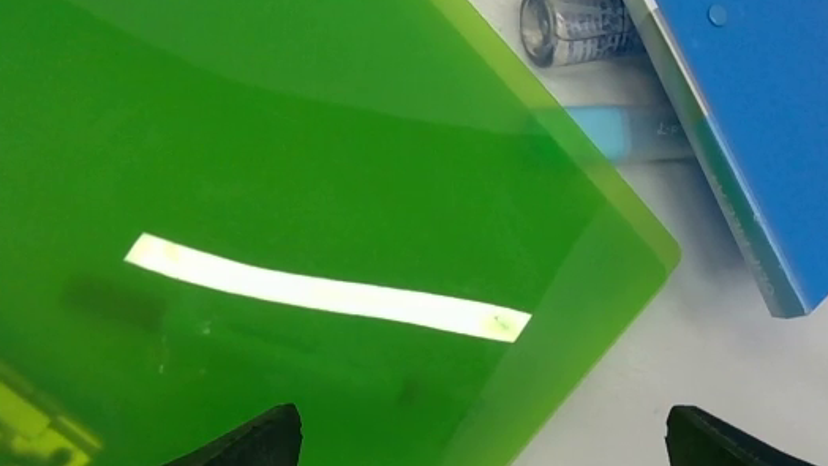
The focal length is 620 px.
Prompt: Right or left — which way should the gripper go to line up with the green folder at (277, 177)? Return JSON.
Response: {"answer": "left"}

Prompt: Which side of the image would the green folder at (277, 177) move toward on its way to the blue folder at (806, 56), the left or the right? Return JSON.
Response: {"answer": "right"}

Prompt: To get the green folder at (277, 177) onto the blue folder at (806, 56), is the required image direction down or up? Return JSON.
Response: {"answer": "up"}

